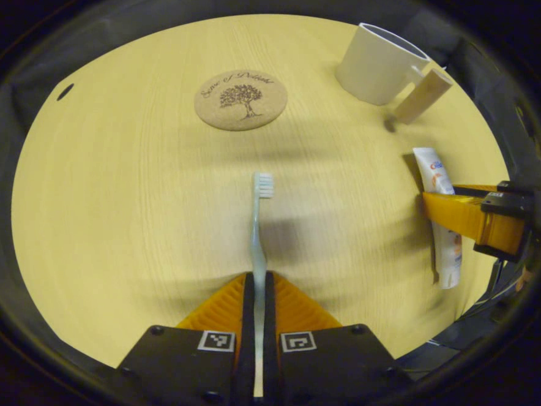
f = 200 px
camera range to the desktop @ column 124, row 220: 15 cm
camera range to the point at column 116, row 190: 15 cm
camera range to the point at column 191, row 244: 15 cm
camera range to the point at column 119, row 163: 15 cm
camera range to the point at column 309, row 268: 15 cm
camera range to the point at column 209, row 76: 18 cm
